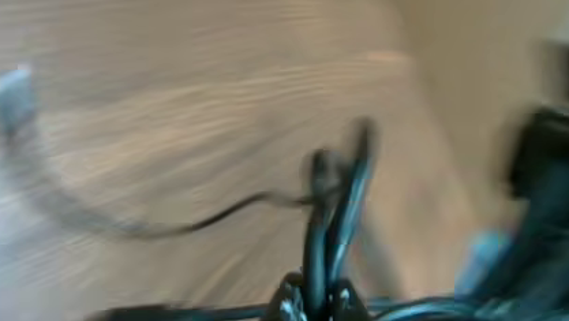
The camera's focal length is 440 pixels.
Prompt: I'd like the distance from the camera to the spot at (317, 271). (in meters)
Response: About 0.092 m.

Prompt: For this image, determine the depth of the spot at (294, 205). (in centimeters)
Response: About 49.8 cm.

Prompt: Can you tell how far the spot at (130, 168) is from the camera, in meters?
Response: About 0.364 m.

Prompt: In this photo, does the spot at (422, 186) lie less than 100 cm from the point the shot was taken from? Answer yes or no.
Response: Yes.

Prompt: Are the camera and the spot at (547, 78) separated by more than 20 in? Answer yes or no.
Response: Yes.

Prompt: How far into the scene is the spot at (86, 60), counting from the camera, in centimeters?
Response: About 36.5 cm.

